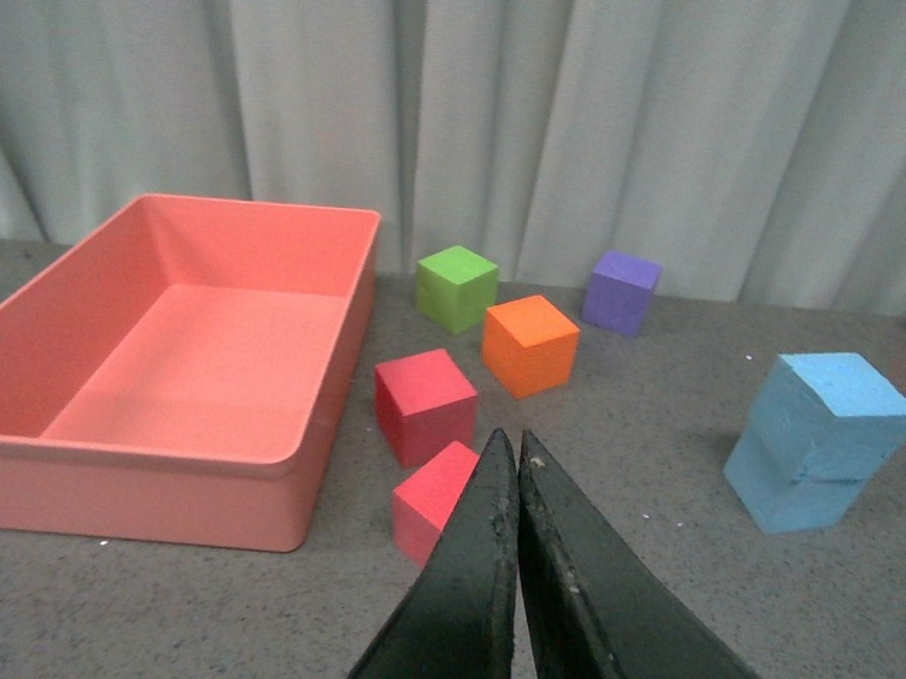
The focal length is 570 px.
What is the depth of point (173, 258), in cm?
60.0
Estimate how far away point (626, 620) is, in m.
0.060
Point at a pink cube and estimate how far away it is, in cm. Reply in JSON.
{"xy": [426, 498], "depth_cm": 34.0}
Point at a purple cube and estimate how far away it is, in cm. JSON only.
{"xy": [624, 279], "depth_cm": 57.2}
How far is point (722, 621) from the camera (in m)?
0.351
